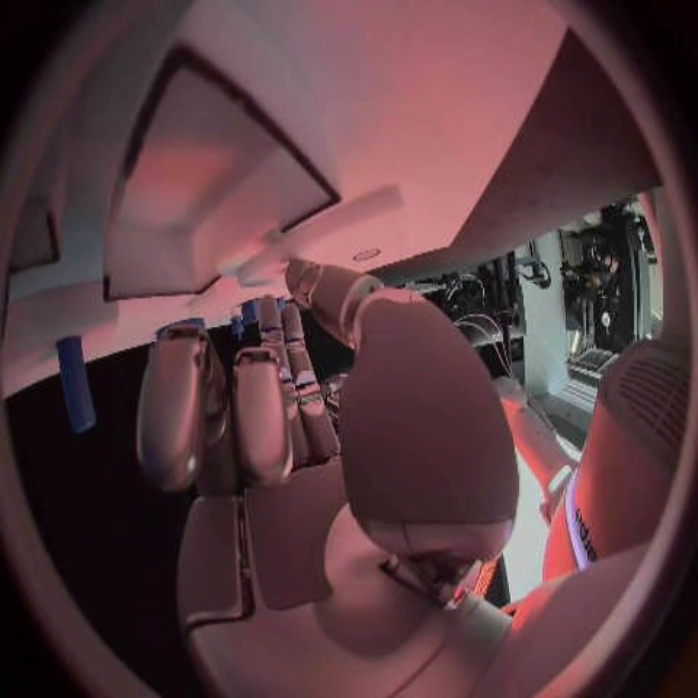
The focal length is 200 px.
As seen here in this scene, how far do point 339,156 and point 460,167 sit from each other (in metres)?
0.055

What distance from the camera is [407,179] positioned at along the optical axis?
0.070 m

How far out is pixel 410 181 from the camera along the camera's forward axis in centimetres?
7.0

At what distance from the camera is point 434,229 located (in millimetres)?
135

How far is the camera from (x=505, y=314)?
47.5cm

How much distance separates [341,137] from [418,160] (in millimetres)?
33

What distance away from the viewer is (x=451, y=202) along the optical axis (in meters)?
0.094

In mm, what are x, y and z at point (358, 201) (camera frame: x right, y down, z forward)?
(6, -53, 78)

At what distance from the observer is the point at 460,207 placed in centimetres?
10.1

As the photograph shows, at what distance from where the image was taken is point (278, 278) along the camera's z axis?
13.4cm

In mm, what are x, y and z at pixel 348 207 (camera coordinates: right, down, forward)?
(2, -52, 81)

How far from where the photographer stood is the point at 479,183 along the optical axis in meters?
0.075

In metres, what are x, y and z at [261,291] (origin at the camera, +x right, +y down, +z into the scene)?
(-0.072, -0.039, 0.158)

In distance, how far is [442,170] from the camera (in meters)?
0.065
